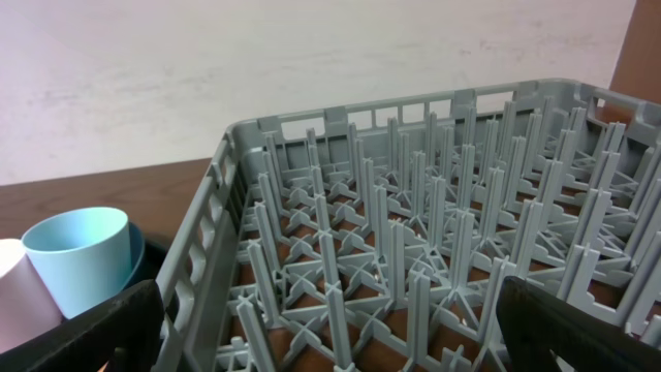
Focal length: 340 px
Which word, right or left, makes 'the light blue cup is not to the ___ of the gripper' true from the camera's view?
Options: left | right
right
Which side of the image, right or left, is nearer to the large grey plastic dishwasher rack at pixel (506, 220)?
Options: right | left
right
